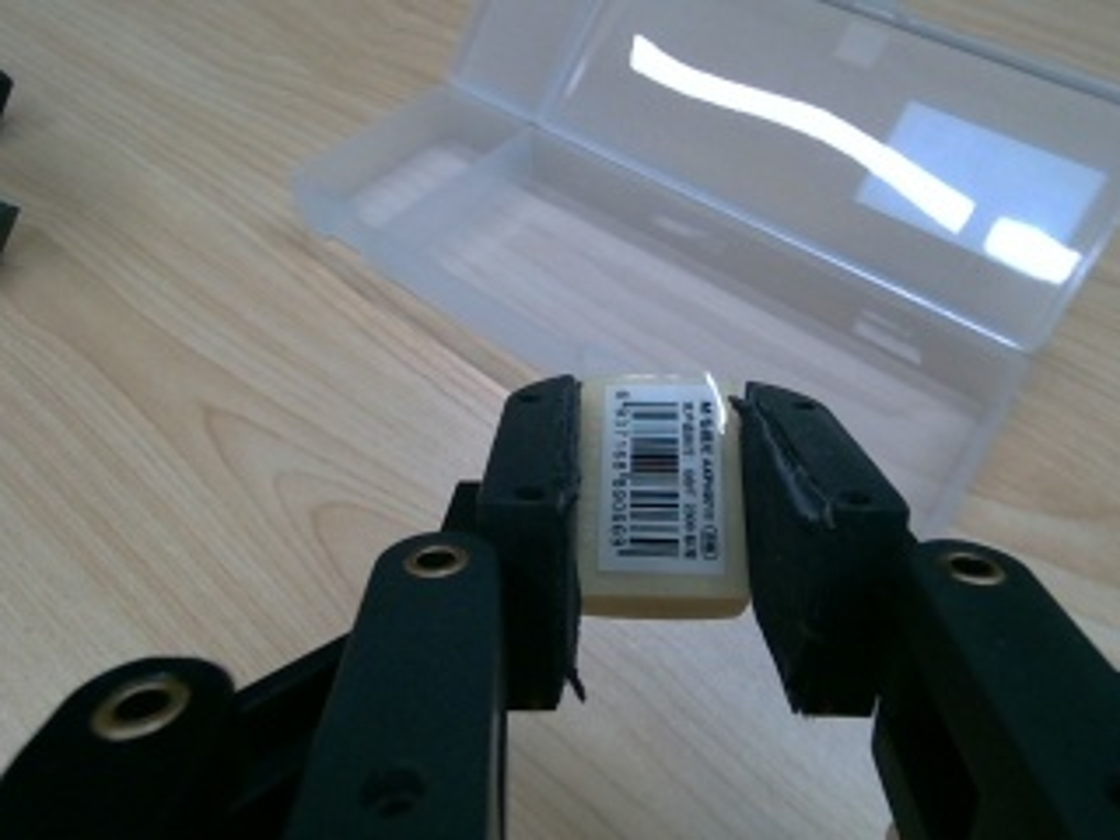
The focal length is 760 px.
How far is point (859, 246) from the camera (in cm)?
22.3
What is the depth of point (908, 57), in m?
0.22
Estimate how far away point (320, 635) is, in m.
0.17
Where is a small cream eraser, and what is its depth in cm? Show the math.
Pixel: (663, 537)
Edge pixels: (661, 376), (661, 617)
Span in the image = 617 - 376 = 241 px
Real span ≈ 3.2 cm
Distance from the camera = focal length × real span / span in the image = 760 × 3.2 / 241 = 10.1 cm
